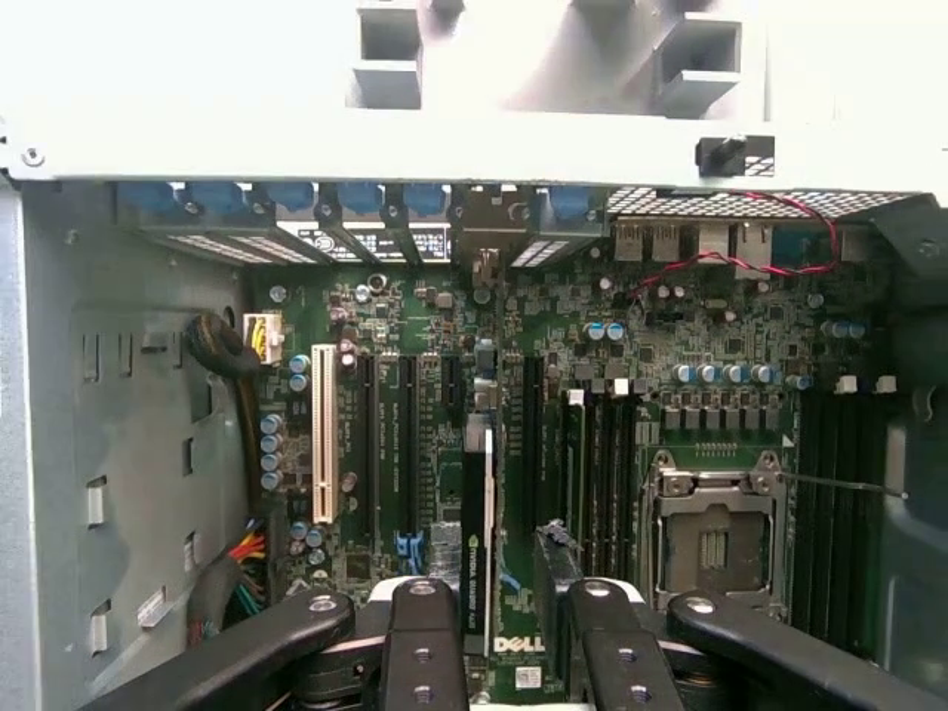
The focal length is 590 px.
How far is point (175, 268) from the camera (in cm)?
21.6
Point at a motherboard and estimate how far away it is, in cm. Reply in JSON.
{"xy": [455, 408], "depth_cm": 29.2}
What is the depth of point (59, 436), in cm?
15.4
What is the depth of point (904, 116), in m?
0.312
